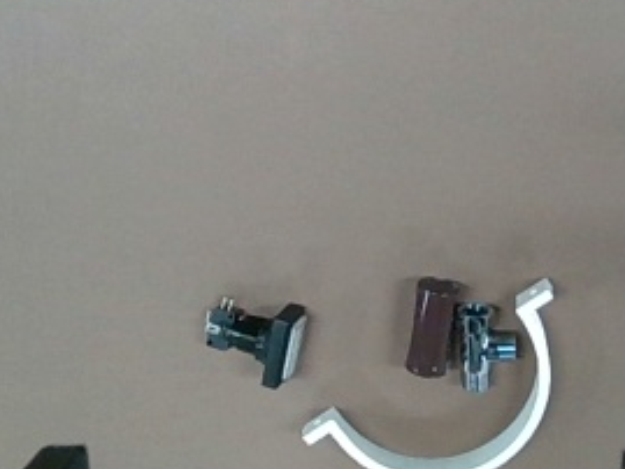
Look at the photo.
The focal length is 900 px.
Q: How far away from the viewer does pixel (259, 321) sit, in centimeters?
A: Looking through the camera, pixel (259, 321) is about 63.2 centimeters away.
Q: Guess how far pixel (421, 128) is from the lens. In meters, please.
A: Pixel (421, 128) sits 0.585 meters from the camera.
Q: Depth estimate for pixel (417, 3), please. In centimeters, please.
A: From the viewpoint of this photo, pixel (417, 3) is 56.2 centimeters away.
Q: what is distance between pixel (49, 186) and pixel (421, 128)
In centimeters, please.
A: In the real scene, pixel (49, 186) and pixel (421, 128) are separated by 25.6 centimeters, point to point.
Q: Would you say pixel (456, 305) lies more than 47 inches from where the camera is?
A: No
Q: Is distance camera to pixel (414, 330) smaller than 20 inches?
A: No
